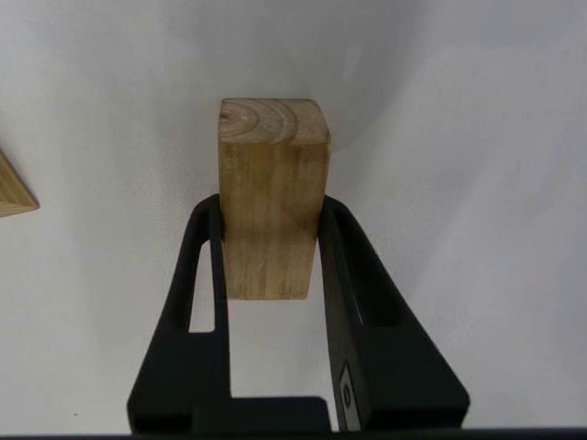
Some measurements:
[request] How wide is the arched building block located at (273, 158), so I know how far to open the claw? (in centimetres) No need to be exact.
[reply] about 3 cm
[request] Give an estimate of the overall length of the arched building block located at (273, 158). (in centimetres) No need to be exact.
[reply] about 6 cm
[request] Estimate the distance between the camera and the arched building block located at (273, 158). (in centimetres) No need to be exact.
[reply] about 10 cm
